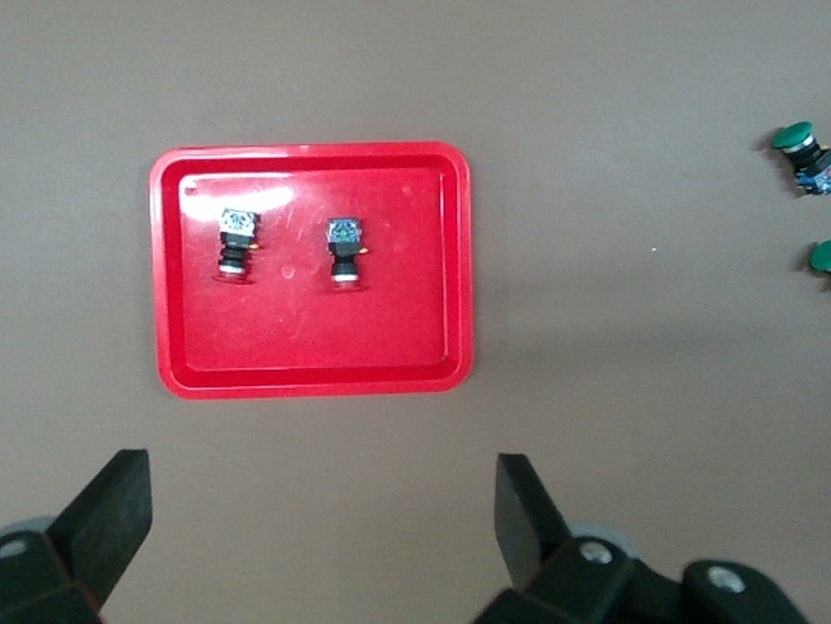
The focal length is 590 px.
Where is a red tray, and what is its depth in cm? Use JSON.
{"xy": [283, 332], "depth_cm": 64.6}
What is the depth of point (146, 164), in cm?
63.1
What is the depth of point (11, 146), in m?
0.624
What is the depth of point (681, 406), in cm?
66.9
